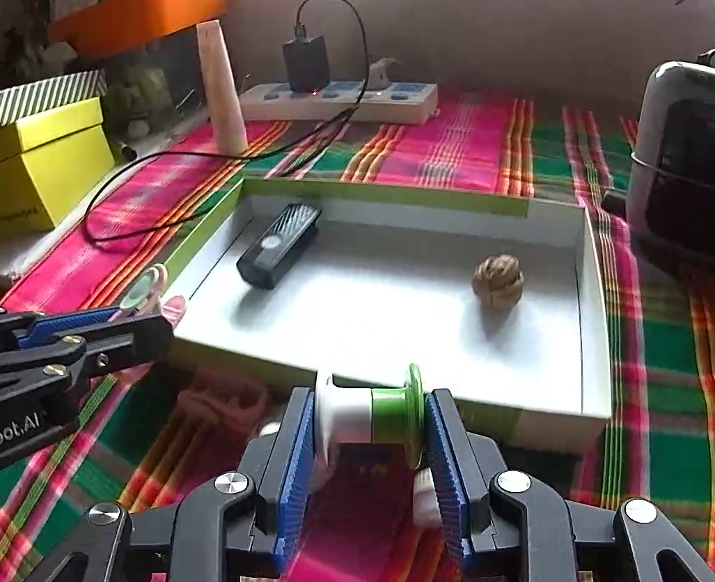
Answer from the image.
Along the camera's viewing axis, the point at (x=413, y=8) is 48.4 cm out.
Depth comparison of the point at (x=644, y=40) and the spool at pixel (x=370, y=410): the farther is the point at (x=644, y=40).
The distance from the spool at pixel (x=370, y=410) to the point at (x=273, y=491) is 4.7 cm.
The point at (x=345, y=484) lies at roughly 17.1 cm from the camera.
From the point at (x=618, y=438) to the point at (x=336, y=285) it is 17.8 cm.
